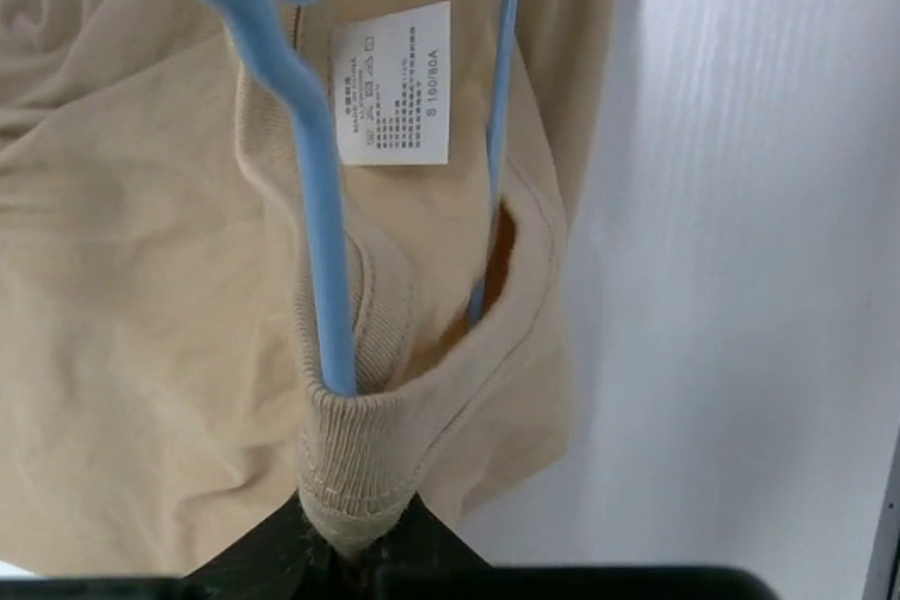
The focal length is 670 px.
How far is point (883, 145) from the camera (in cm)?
24.2
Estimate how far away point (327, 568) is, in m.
0.09
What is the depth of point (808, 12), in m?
0.24
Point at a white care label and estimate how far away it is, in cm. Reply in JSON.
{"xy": [390, 62], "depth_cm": 14.7}
